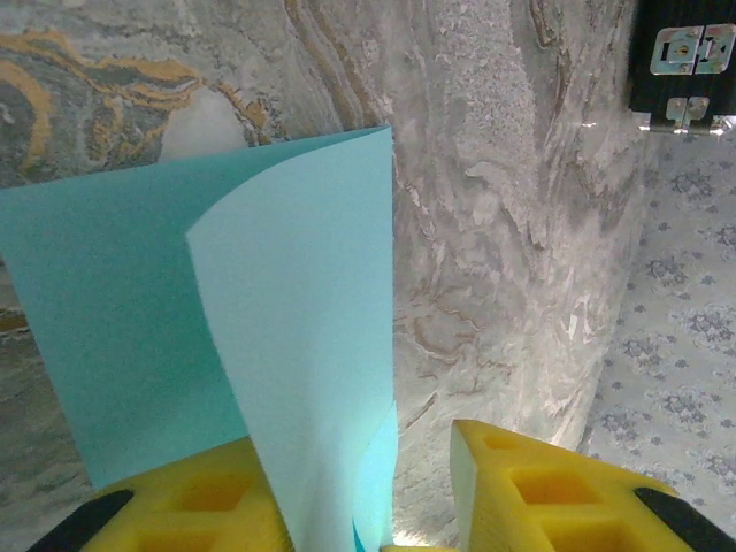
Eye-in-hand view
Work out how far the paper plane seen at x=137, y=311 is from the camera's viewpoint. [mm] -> 84
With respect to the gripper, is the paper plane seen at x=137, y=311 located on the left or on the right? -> left
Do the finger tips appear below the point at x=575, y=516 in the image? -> no
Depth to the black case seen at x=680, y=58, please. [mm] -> 281
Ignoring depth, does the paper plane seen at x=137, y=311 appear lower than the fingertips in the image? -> no
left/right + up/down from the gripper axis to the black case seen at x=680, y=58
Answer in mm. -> right by 189, up by 75
